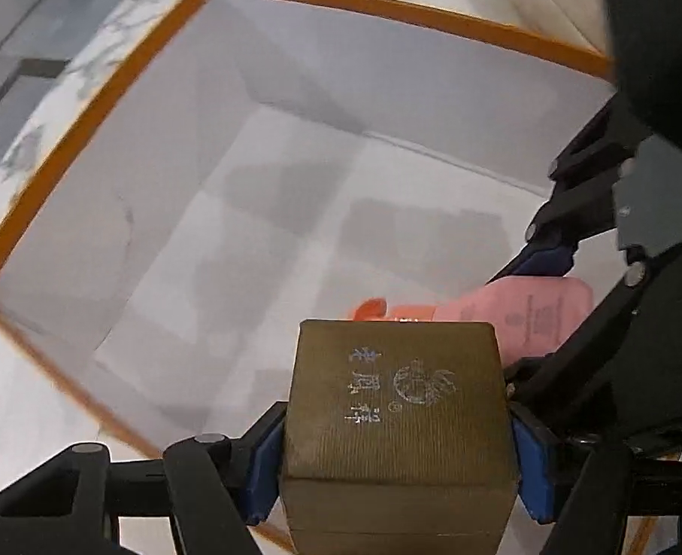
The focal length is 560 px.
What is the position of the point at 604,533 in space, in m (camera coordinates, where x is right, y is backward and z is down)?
(0.036, -0.065, 0.036)

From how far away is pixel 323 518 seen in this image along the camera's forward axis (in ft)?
0.409

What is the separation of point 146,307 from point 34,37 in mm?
1416

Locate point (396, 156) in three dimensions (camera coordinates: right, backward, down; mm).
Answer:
(31, -314, -69)

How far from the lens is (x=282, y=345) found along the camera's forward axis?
28.4 centimetres

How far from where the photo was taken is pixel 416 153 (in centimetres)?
31.1

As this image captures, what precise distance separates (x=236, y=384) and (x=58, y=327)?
116 mm

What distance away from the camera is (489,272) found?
274 mm

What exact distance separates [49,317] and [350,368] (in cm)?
22.9

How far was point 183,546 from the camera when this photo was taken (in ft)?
0.227

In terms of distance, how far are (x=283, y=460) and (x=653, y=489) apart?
7.8cm

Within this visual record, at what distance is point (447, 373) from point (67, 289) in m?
0.246

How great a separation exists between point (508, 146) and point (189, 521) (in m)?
0.240

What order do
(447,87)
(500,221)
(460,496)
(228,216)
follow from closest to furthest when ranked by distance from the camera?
(460,496) < (447,87) < (500,221) < (228,216)

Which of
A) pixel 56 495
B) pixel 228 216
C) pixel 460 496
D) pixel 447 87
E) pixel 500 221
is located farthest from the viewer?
pixel 228 216

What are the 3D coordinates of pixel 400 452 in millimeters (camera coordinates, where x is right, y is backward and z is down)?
(13, -119, 38)

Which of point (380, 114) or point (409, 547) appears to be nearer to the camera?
point (409, 547)

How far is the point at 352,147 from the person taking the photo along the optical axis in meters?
0.324

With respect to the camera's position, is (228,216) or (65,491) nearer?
(65,491)

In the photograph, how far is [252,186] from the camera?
0.330 meters

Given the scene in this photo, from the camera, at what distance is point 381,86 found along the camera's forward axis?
0.281 m

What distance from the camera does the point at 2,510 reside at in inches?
2.74

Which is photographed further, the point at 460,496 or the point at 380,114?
the point at 380,114
